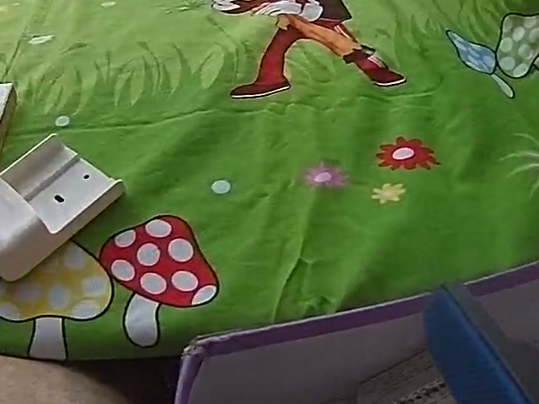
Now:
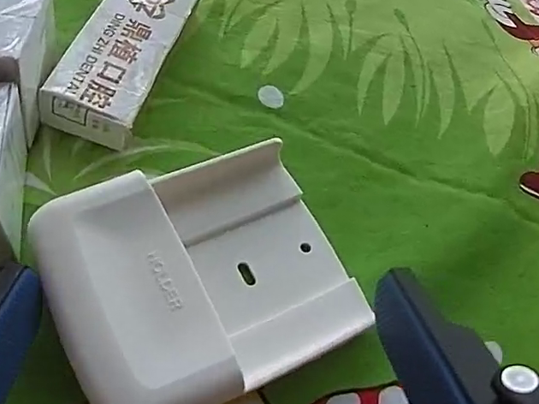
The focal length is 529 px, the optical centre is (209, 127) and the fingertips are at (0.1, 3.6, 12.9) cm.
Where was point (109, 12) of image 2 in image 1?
out of view
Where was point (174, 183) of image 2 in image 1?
[11, 171]
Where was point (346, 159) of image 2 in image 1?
[109, 132]
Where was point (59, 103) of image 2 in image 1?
out of view
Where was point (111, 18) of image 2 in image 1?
out of view
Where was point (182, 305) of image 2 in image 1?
[14, 208]
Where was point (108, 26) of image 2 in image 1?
out of view
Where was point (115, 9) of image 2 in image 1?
out of view
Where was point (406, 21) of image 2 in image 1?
[147, 45]
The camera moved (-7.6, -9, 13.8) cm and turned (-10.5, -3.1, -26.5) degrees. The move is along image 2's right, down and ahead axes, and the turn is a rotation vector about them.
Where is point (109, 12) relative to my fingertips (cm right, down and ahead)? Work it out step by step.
In image 1: out of view, so can't triangulate
Depth by eye: about 17.9 cm
Right of the camera: about -3.5 cm
Down from the camera: about -4.0 cm
Offset = (right, down, depth) - fingertips = (-3.5, -4.0, 17.9) - (0.1, 3.6, 12.9) = (-3.6, -7.6, 5.0) cm
Between the fingers? no
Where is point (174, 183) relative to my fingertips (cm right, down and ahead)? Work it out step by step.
In image 1: (11, 171)
Lens distortion: small
Corrected for the turn = (11, 171) rotated by (10.5, 3.1, 26.5) degrees = (62, -9)
Parallax in y = -9 - 183 = -192 px
Pixels from centre = -9 - 127 = -136 px
Depth = (focal length * move down - pixels from centre * move ahead) / parallax = (529 * (-9) - (-136) * 13.8) / (-192) = (-4761 - (-1876.8)) / (-192) = -2884.2 / (-192) = 15.0 cm
Right of the camera = (x - centre x) * depth / focal length = (174 - 209) * 15.0 / 529 = -1.0 cm
Down from the camera = (y - centre y) * depth / focal length = (183 - 127) * 15.0 / 529 = 1.6 cm
Offset = (right, down, depth) - fingertips = (-1.0, 1.6, 15.0) - (0.1, 3.6, 12.9) = (-1.1, -2.0, 2.1) cm
Between the fingers? no
